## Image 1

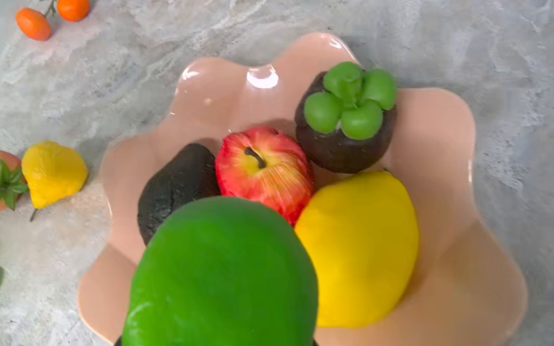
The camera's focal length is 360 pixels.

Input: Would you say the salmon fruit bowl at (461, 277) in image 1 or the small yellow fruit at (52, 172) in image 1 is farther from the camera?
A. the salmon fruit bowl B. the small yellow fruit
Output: B
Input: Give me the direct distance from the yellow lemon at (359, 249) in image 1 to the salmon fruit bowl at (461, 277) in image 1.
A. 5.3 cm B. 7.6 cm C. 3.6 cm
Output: A
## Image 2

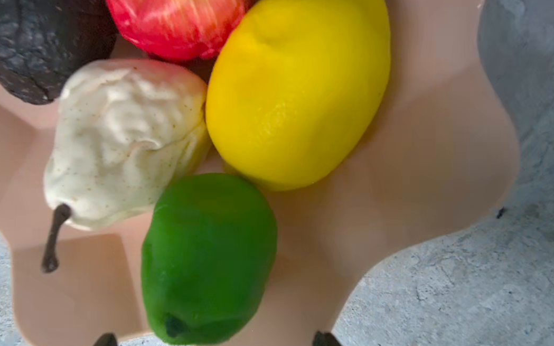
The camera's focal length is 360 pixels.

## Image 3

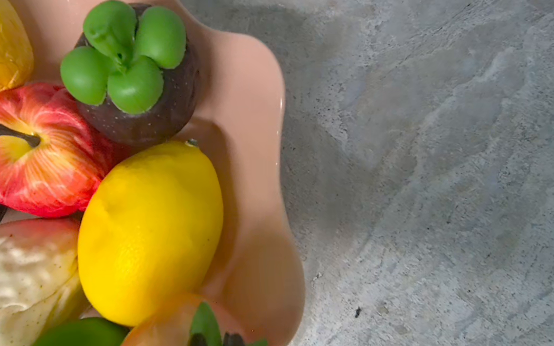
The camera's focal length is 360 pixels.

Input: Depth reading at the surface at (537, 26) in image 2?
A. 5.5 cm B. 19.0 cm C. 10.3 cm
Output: B
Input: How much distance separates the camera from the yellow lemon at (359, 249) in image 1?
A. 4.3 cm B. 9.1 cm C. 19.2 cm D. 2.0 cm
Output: C
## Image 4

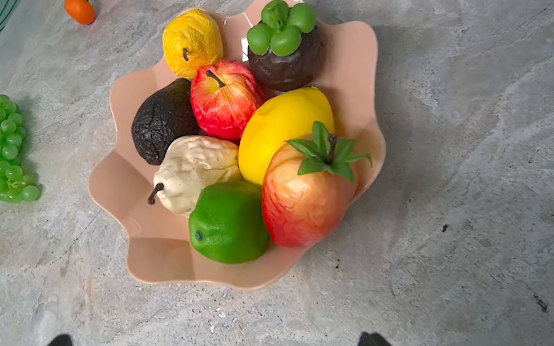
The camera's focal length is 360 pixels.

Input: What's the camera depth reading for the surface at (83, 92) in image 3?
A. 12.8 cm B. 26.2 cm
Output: A
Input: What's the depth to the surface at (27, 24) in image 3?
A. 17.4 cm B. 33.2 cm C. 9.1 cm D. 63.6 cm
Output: A
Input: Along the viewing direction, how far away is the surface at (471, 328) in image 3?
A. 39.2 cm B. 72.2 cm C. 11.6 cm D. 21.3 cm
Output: D
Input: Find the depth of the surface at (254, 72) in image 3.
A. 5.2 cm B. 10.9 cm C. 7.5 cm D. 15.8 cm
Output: D
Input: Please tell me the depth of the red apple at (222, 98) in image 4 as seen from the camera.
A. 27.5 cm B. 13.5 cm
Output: A
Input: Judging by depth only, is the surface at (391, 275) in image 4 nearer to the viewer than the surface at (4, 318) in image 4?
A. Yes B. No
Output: A
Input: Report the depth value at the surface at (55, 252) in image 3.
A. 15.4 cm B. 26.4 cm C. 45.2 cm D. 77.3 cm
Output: A
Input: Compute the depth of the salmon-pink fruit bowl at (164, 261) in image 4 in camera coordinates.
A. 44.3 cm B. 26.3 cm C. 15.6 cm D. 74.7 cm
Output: B
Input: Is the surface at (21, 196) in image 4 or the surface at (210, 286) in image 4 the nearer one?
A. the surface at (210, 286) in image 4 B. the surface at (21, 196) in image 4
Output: A
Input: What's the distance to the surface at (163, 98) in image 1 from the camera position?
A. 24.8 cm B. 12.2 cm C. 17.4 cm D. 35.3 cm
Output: D
